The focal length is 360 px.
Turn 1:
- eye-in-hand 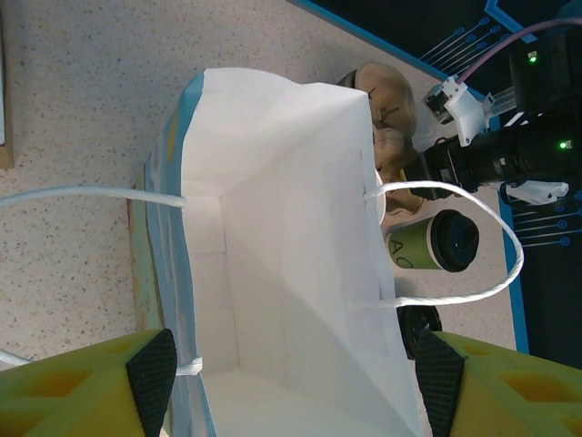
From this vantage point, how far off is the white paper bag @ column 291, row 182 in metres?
0.286
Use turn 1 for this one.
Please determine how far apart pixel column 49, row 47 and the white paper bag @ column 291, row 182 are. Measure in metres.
0.319
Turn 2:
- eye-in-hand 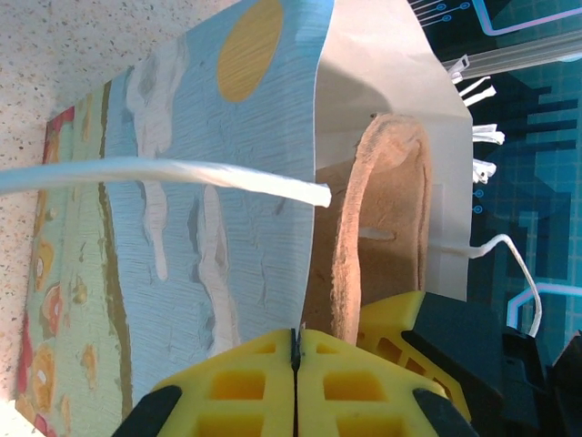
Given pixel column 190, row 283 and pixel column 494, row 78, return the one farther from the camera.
pixel column 494, row 78
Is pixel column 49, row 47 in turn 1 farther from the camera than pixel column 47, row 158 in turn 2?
yes
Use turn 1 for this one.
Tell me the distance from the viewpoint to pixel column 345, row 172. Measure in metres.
0.234
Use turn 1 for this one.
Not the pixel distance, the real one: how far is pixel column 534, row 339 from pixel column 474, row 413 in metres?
0.877
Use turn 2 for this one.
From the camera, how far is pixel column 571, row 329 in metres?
0.663
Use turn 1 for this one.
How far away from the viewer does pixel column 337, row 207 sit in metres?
0.243
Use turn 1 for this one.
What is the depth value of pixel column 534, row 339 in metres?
0.755
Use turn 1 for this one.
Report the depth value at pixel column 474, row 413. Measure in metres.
0.065
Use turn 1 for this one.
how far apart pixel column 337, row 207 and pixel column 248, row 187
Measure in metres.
0.142
